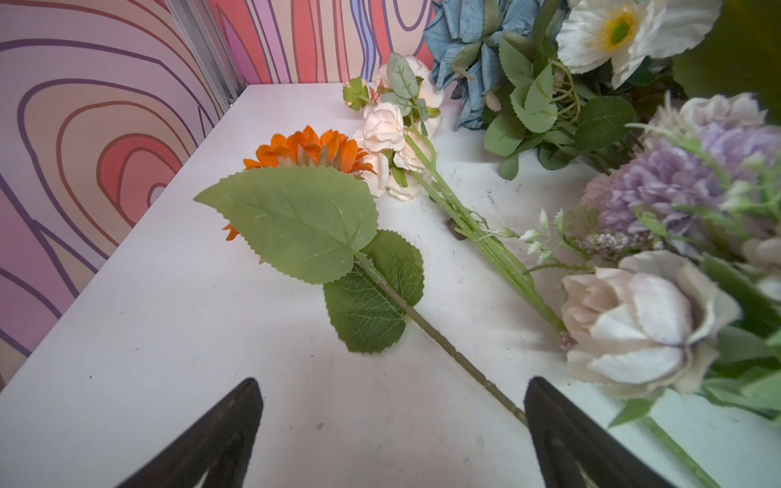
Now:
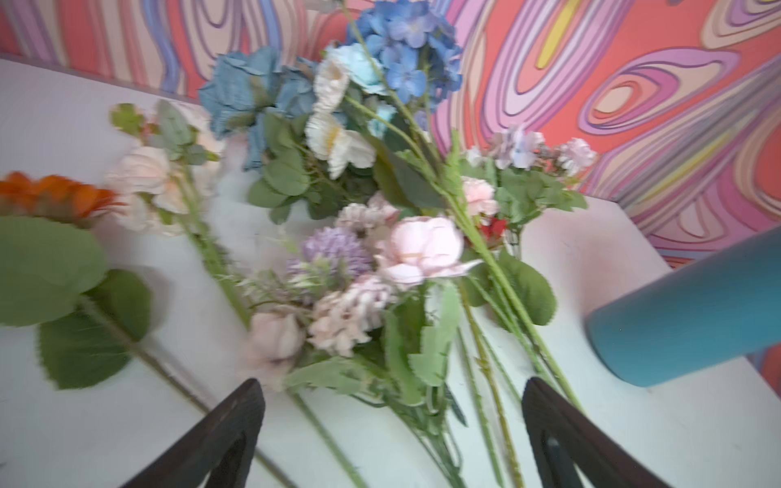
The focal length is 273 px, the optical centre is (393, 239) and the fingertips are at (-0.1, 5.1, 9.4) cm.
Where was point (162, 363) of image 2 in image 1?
[443, 335]
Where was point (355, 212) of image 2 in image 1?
[707, 109]
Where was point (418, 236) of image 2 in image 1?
out of view
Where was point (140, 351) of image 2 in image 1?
[418, 317]
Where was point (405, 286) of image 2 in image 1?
out of view
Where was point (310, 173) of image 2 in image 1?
[558, 99]
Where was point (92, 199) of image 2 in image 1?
[354, 157]
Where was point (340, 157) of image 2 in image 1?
[647, 42]
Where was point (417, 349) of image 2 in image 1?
out of view
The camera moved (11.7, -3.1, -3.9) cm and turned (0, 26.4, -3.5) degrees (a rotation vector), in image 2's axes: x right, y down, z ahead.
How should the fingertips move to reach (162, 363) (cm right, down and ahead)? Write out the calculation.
In image 1: (443, 335)
Lens distortion: small
Without the rotation = (443, 335) rotated by (0, -26.4, 3.5) degrees = (308, 337)
Parallax in x = 308 - 162 = 146 px
Pixels from centre = 308 - 393 = -85 px
Depth = (focal length * move right - pixels from centre * move ahead) / parallax = (273 * 11.7 - (-85) * (-3.9)) / 146 = (3194.1 - 331.5) / 146 = 2862.6 / 146 = 19.6 cm
Right of the camera ~ -16.6 cm
Down from the camera ~ 8.4 cm
From the fingertips = (right, down, depth) - fingertips = (-16.6, 8.4, 19.6) - (-0.1, 5.1, 9.4) = (-16.5, 3.3, 10.2) cm
Would closing now pinch that exact spot? no
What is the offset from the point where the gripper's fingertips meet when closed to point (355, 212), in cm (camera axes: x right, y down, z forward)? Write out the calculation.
In image 1: (707, 109)
Lens distortion: small
Without the rotation = (707, 109) rotated by (0, -26.4, 3.5) degrees = (511, 158)
Parallax in x = 511 - 355 = 156 px
Pixels from centre = 511 - 393 = 118 px
Depth = (focal length * move right - pixels from centre * move ahead) / parallax = (273 * 11.7 - 118 * (-3.9)) / 156 = (3194.1 - (-460.2)) / 156 = 3654.3 / 156 = 23.4 cm
Right of the camera = (x - centre x) * depth / focal length = (355 - 393) * 23.4 / 273 = -3.3 cm
Down from the camera = (y - centre y) * depth / focal length = (212 - 239) * 23.4 / 273 = -2.3 cm
From the fingertips = (right, down, depth) - fingertips = (-3.3, -2.3, 23.4) - (-0.1, 5.1, 9.4) = (-3.2, -7.4, 14.0) cm
Would closing now pinch that exact spot? no
